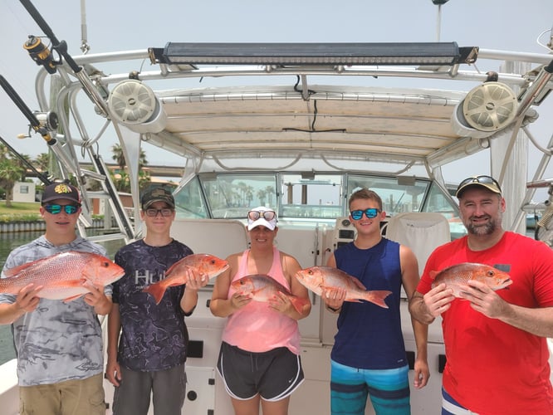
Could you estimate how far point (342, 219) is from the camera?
383cm

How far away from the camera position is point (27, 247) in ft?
7.63

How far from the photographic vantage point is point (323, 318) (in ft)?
11.7

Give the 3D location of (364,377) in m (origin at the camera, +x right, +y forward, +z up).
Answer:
(0.57, 2.40, -1.10)

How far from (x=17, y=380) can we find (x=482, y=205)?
3721mm

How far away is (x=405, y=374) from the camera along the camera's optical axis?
2.43 m

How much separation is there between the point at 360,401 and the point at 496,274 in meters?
1.29

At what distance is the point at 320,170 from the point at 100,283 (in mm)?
4623

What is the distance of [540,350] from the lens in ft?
6.39

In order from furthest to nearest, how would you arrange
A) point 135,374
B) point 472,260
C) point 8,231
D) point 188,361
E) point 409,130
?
point 8,231
point 409,130
point 188,361
point 135,374
point 472,260

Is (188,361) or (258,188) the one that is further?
(258,188)

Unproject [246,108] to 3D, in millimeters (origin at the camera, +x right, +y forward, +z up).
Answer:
(-317, 3879, 1039)

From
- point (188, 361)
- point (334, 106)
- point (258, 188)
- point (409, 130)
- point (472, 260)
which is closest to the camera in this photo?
point (472, 260)

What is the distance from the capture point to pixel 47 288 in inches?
79.4

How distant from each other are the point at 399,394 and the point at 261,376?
90 cm

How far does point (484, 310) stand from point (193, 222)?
284 cm

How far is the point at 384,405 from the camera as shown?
93.5 inches

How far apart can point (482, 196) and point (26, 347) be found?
2850 mm

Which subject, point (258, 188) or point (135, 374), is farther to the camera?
point (258, 188)

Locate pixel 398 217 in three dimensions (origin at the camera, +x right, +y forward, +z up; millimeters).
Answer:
(1226, 3709, -96)

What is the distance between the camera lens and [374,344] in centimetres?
238

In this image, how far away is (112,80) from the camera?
11.0 feet
